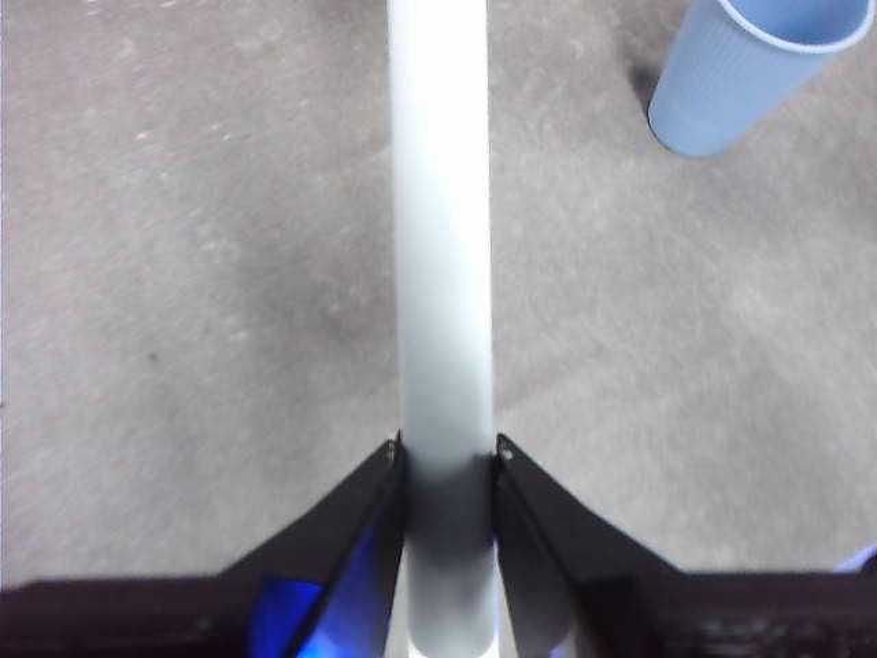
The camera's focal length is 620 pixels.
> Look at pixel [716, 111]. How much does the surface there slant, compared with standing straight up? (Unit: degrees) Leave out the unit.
9
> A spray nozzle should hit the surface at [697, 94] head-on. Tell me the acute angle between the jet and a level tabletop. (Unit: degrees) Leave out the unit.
8
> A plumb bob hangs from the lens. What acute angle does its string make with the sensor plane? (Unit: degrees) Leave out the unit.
69
